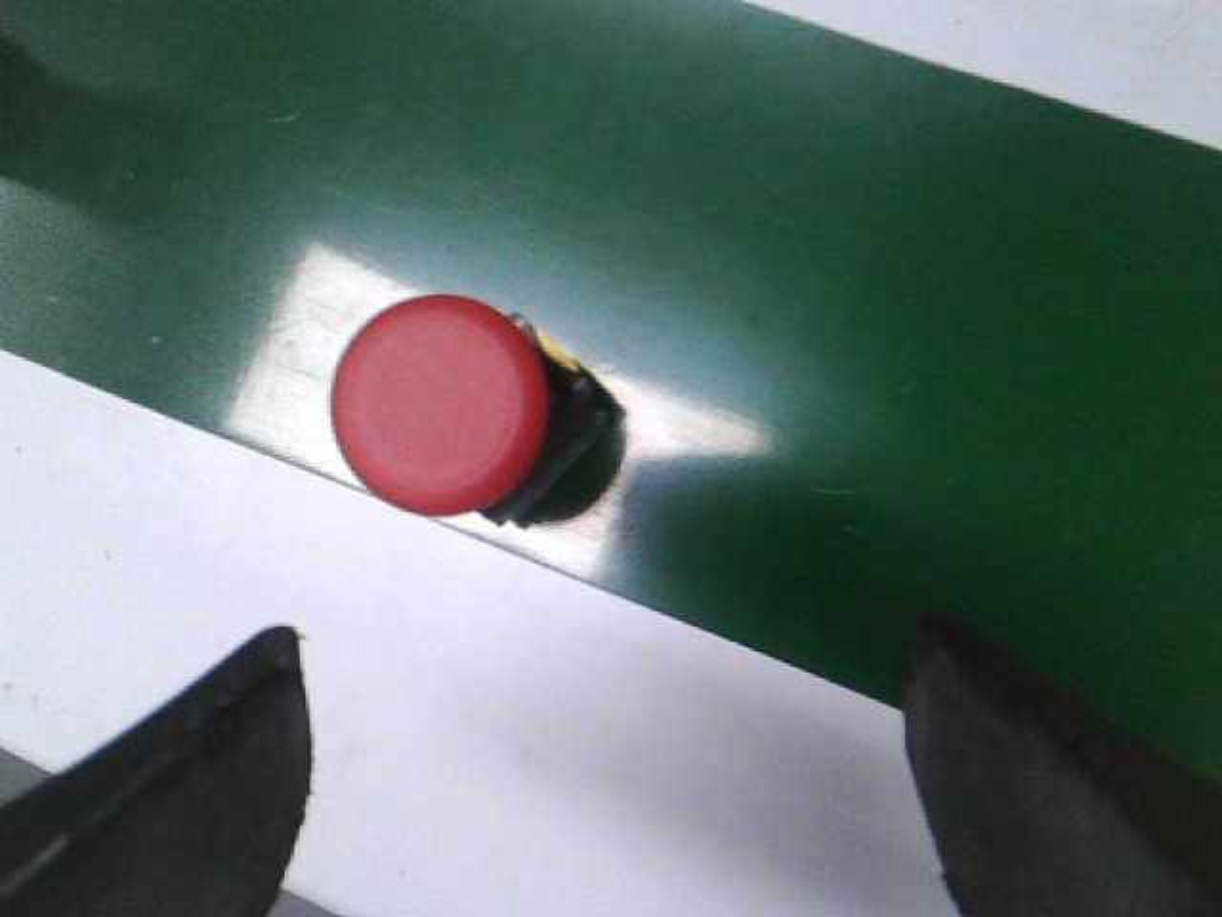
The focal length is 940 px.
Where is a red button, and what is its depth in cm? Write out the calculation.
Position in the image: (440, 396)
Edge pixels: (344, 356), (537, 453)
Size in the image = √((537 − 344)² + (453 − 356)²) = 216 px
Physical size ≈ 3.4 cm
Depth = focal length × physical size / size in the image = 940 × 3.4 / 216 = 14.8 cm
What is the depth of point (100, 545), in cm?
31.9
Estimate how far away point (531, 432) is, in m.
0.144
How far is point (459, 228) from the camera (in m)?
0.239
